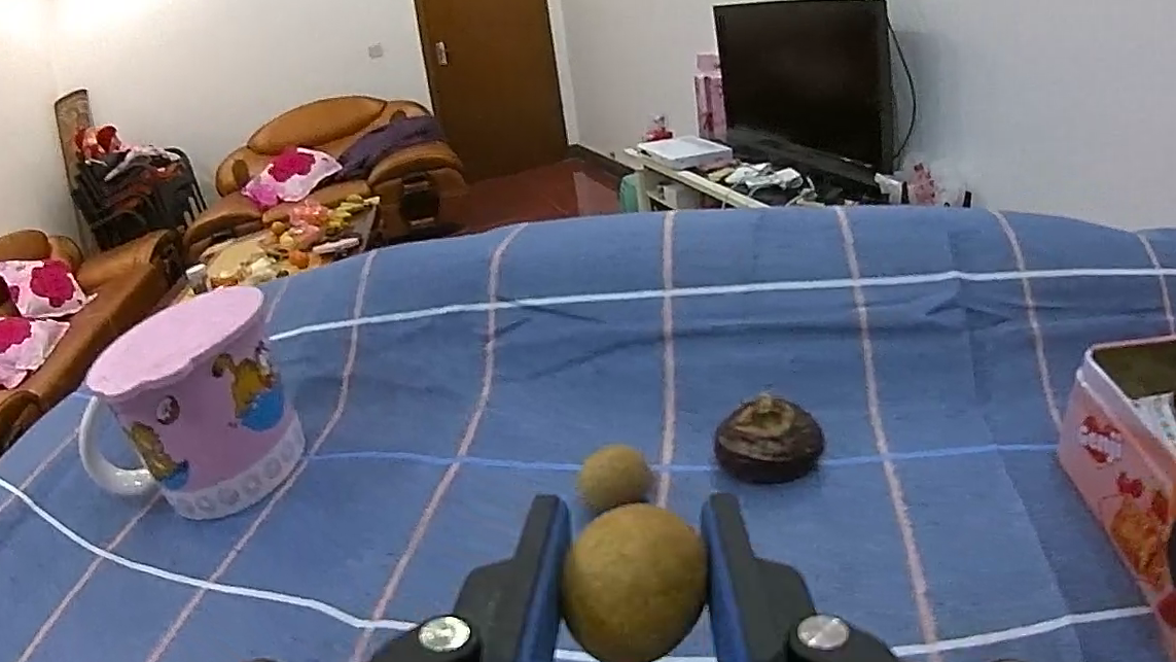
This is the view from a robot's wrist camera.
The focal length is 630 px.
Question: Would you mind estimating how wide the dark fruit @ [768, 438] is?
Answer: roughly 40 mm

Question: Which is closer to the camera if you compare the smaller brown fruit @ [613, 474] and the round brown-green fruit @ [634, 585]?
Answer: the round brown-green fruit

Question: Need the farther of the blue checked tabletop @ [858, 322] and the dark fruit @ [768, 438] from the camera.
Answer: the blue checked tabletop

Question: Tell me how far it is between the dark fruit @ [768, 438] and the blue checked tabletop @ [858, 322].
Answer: roughly 82 mm

